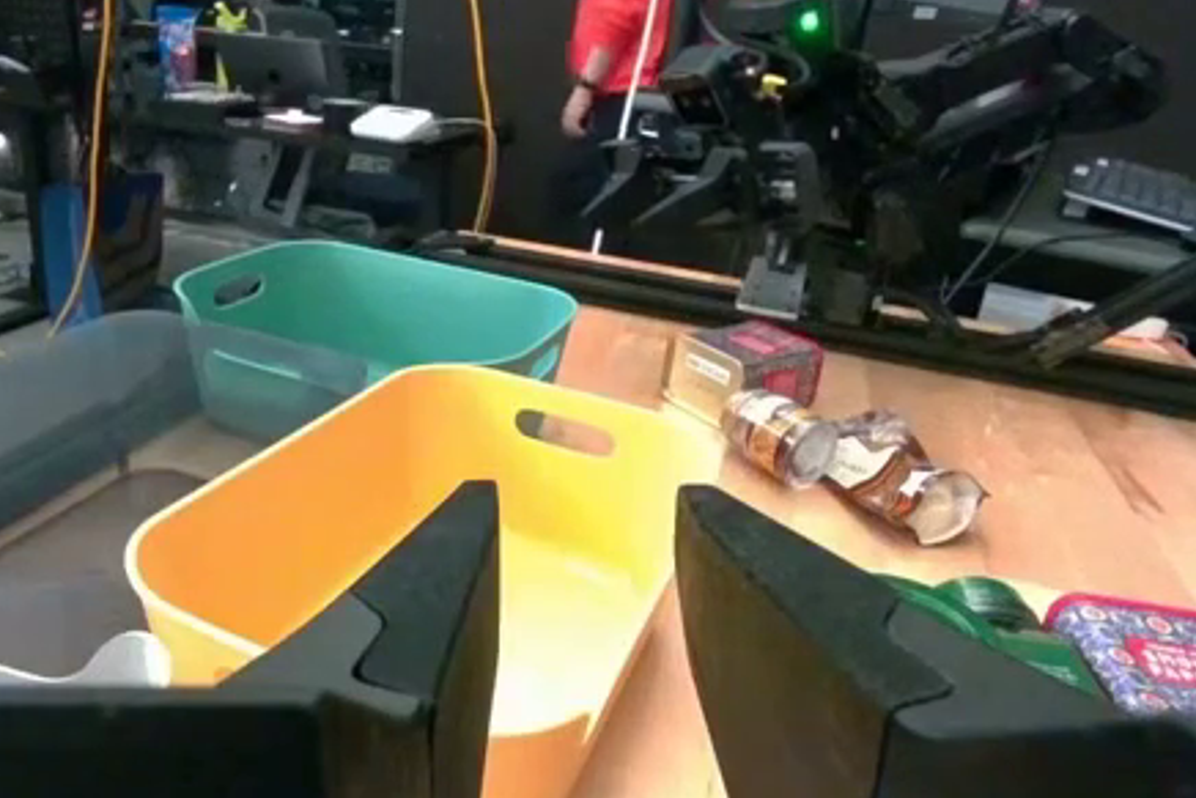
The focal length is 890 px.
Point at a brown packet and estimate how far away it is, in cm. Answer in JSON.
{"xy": [925, 497], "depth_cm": 45.3}
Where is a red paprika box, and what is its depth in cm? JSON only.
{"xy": [1169, 656], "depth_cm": 31.5}
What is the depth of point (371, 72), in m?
3.22
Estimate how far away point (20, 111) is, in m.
2.58
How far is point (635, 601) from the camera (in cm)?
38.1
